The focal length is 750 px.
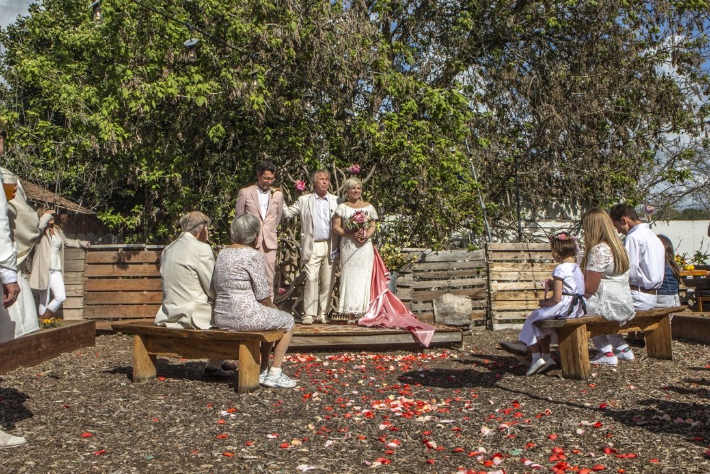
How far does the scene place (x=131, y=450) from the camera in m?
4.42

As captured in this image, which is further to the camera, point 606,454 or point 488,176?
point 488,176

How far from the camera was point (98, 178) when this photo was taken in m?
16.4

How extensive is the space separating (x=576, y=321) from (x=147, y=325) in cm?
369

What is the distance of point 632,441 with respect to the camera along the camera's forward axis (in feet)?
15.0

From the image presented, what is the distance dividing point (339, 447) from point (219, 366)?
268 cm

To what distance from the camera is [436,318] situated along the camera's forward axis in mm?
10728

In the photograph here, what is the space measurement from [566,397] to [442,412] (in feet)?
3.71

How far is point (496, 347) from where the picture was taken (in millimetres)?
9343

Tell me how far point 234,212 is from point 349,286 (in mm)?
2428

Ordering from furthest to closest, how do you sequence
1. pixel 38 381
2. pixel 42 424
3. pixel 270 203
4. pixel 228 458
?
pixel 270 203, pixel 38 381, pixel 42 424, pixel 228 458

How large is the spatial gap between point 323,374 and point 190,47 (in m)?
6.24

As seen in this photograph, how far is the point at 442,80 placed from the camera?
14.6m

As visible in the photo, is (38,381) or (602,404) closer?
(602,404)

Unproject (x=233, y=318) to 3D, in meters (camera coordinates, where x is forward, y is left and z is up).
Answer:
(6.19, 1.01, -0.67)

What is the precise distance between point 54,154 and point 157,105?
9.08 ft

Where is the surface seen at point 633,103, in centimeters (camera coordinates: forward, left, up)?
(1514, -566, 272)

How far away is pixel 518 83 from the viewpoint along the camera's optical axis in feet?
49.8

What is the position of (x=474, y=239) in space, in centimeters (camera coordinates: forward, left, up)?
(1475, -235, -4)

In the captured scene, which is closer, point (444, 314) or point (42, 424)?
point (42, 424)

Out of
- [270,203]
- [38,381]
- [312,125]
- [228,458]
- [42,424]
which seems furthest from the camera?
[312,125]

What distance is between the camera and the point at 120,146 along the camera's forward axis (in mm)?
11174

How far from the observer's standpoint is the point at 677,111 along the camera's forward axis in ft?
50.3
